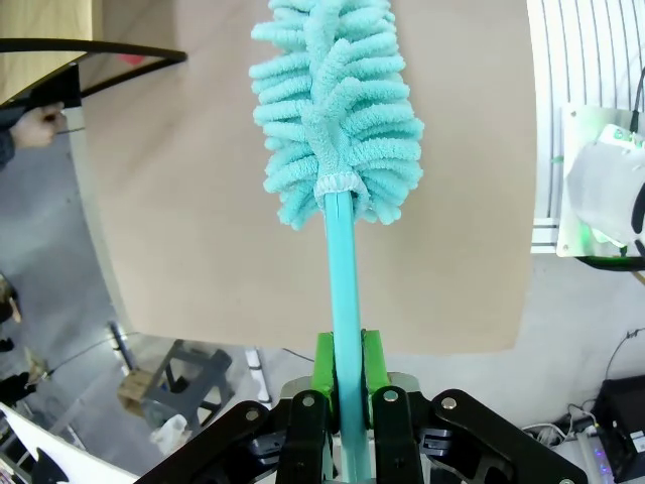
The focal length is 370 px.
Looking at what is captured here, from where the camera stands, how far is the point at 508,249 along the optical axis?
39.3 centimetres

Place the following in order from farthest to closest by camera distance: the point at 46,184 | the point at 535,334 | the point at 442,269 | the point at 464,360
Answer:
the point at 46,184, the point at 464,360, the point at 535,334, the point at 442,269

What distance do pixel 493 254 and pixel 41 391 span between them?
3.910m

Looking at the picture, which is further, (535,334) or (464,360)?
(464,360)

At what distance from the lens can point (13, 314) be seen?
218.7 centimetres

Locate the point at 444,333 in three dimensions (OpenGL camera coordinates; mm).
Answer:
(154, -110, -450)

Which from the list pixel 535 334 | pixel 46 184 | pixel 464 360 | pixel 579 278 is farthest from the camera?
pixel 46 184

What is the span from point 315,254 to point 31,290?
2.594m

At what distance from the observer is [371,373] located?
0.117 metres

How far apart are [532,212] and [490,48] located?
187mm

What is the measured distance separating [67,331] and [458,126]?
2.643m

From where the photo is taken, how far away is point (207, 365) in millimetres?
1657

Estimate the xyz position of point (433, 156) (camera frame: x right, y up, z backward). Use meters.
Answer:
(0.116, 0.099, -0.375)

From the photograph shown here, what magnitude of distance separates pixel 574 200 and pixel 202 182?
1.725 feet

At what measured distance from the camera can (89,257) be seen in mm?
1702

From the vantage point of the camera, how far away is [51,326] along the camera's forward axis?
2.064 metres

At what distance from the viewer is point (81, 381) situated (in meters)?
2.223

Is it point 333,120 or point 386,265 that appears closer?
point 333,120

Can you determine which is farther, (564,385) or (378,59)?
(564,385)

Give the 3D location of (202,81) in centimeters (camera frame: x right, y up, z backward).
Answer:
(-14.9, 20.0, -39.0)

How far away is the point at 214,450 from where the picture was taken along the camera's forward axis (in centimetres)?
8.7

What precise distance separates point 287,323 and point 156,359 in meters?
1.747

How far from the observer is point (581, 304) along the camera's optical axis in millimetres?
1212
